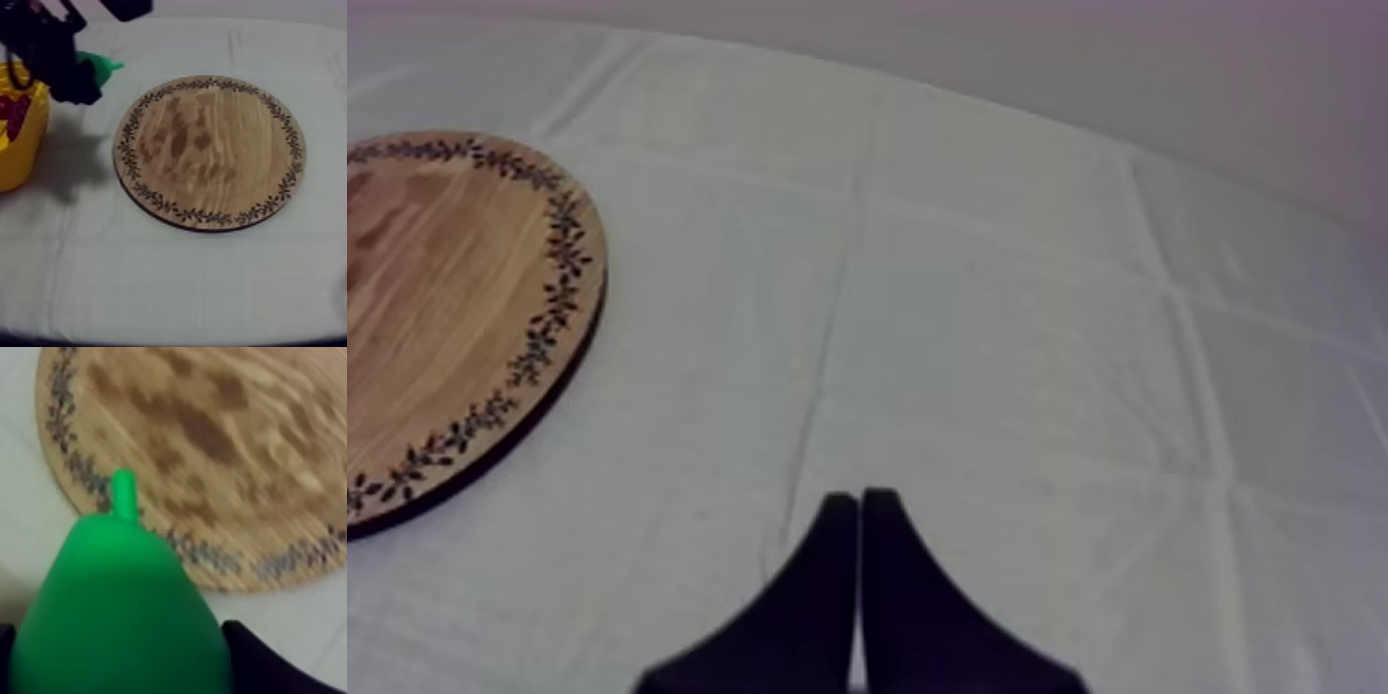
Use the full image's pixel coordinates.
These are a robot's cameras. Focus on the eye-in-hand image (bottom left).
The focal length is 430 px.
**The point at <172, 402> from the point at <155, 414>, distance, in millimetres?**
roughly 17 mm

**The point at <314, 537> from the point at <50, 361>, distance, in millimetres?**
roughly 254 mm

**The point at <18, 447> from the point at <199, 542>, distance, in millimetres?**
roughly 165 mm

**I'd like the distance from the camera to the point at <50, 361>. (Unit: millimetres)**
roughly 323 mm

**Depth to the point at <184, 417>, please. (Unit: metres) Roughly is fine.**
roughly 0.32 m

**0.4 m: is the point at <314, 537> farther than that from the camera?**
no

